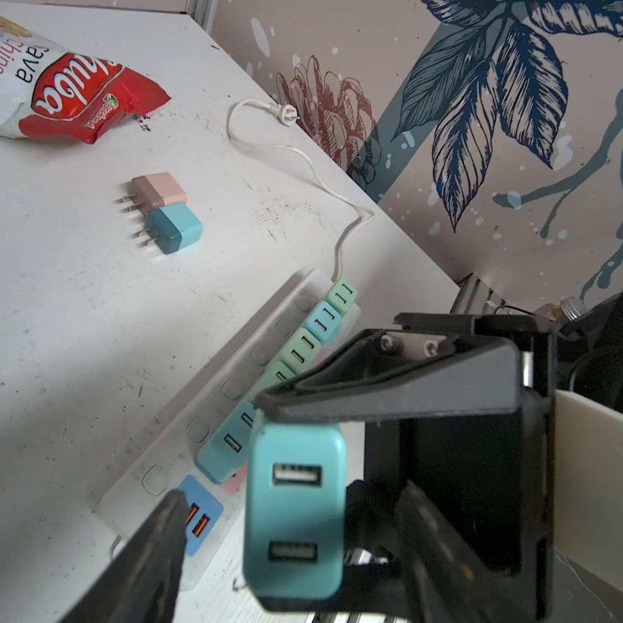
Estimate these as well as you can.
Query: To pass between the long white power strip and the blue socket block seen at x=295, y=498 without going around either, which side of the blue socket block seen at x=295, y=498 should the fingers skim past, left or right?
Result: left
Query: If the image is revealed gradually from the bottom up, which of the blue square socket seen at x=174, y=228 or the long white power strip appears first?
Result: the long white power strip
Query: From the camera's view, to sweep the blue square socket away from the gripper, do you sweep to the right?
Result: no
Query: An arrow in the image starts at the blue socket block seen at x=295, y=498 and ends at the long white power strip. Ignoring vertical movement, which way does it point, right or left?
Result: left
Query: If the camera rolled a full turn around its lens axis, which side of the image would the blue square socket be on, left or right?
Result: left
